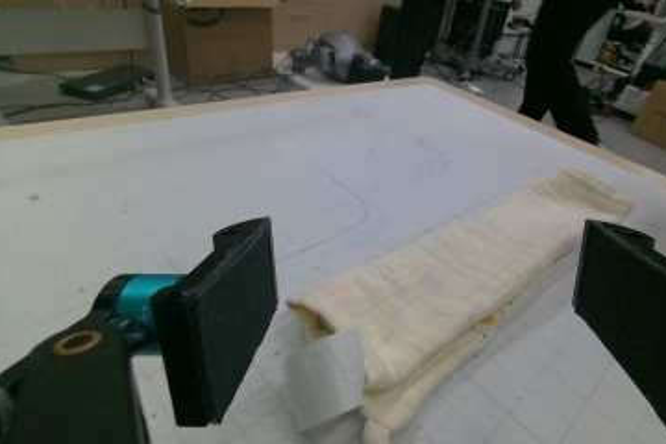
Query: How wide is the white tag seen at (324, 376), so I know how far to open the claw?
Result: About 3.3 centimetres
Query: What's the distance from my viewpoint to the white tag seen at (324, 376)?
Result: About 16.1 centimetres
